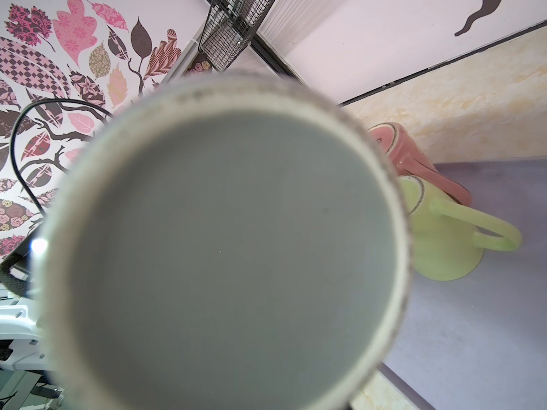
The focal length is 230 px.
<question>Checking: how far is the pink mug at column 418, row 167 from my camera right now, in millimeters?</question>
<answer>About 264 millimeters.</answer>
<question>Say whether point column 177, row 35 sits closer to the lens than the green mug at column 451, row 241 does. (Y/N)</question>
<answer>N</answer>
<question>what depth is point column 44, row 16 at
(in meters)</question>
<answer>Somewhere near 0.572 meters.</answer>
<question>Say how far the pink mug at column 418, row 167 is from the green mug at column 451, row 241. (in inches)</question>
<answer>Somewhere around 3.3 inches.</answer>
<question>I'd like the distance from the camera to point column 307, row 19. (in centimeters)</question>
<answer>Maybe 61.5 centimeters.</answer>
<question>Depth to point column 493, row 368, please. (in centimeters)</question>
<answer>About 19.9 centimeters from the camera.</answer>
